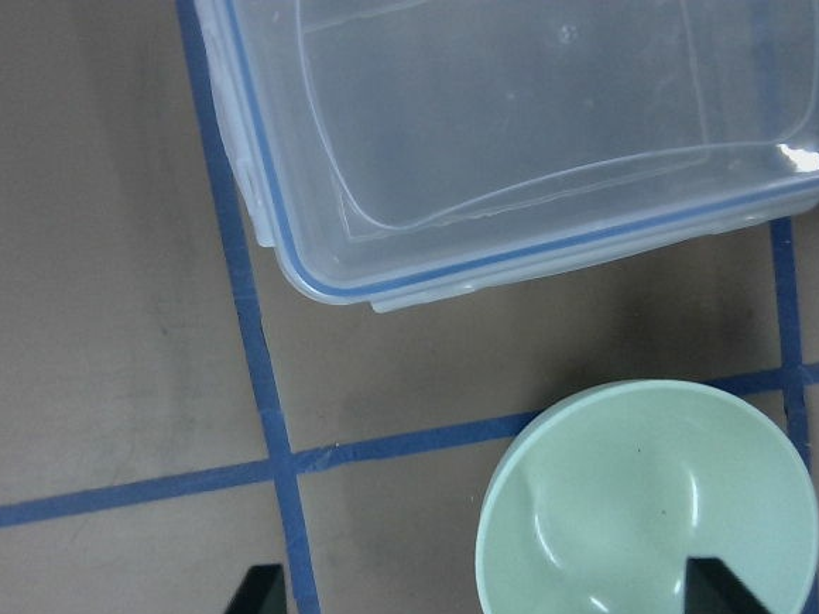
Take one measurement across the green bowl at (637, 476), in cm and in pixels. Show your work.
Real span: about 11.7 cm
Edge pixels: (479, 529), (818, 529)
Apparent span = 818 - 479 = 339 px
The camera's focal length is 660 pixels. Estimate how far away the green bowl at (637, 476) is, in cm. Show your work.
Depth = focal length * real span / apparent span = 660 * 11.7 / 339 = 22.8 cm
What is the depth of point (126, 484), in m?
0.24
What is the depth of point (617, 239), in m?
0.21
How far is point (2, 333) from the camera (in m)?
0.23
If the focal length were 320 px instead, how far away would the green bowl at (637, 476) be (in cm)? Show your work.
Depth = focal length * real span / apparent span = 320 * 11.7 / 339 = 11.0 cm
